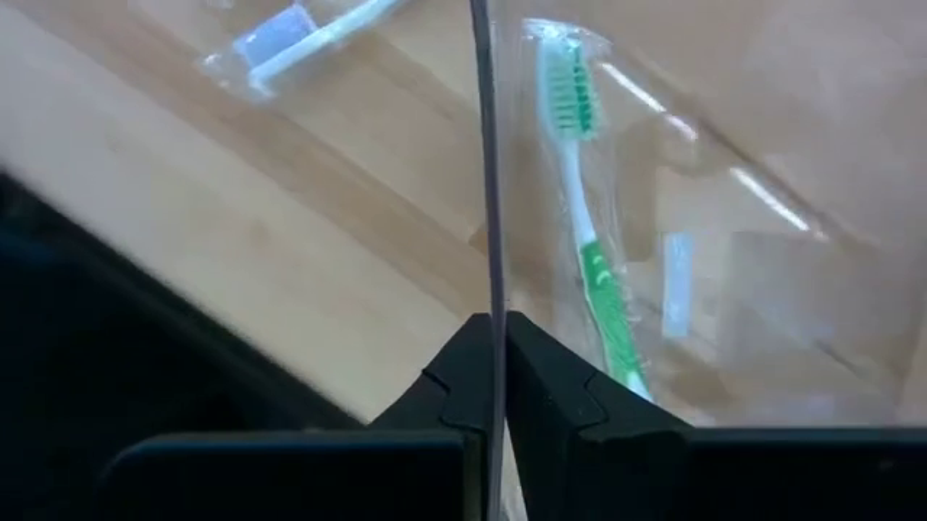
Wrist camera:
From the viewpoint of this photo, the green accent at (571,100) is 161 mm away.
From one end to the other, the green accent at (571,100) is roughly 33 mm.
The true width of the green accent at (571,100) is 15 mm.
